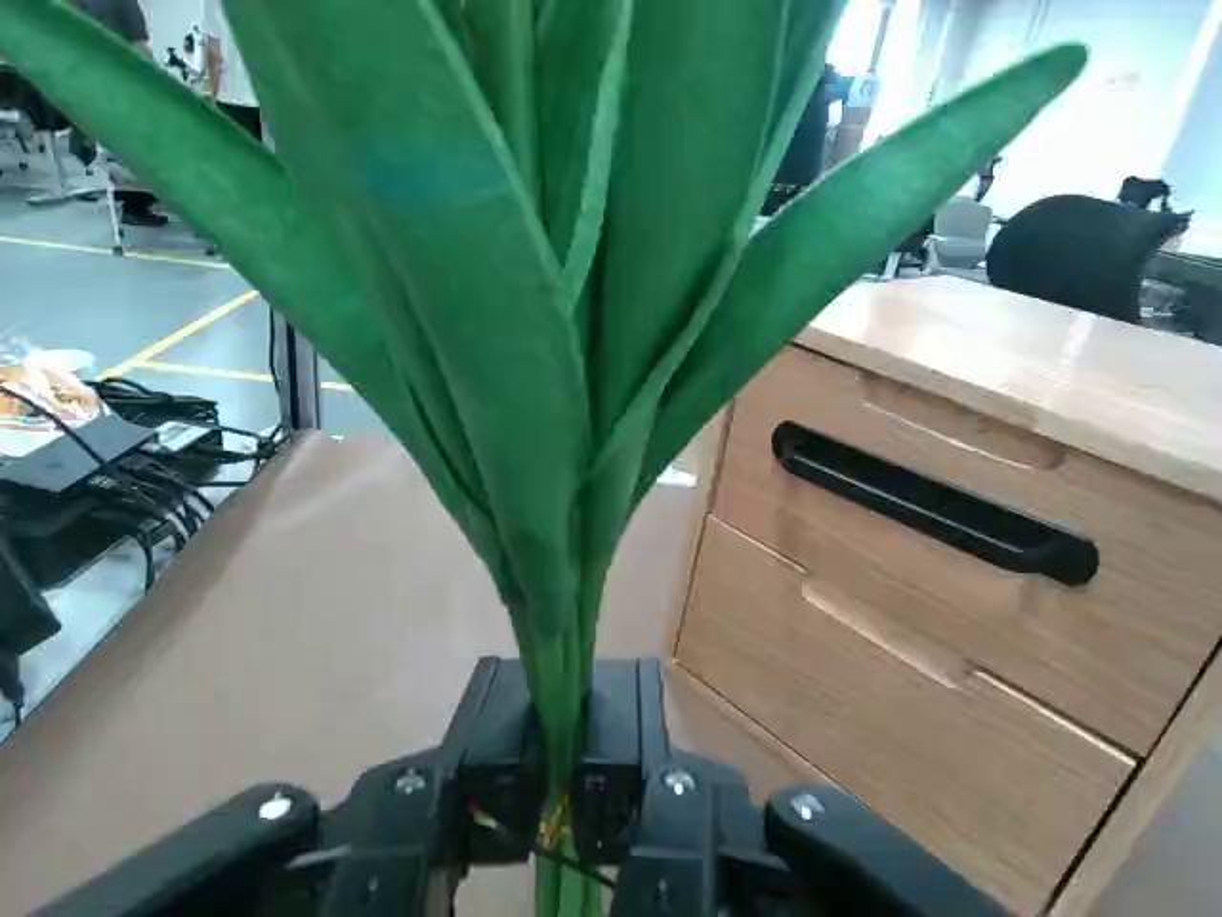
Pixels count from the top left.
[request] What is the longest dimension of the black handle @ (1016, 543)? [millimetres] Leave out the unit.
[reply] 200
[request] How much distance separates the camera from the wooden drawer box @ (982, 774)? [millimetres] Leave out the unit.
[reply] 460
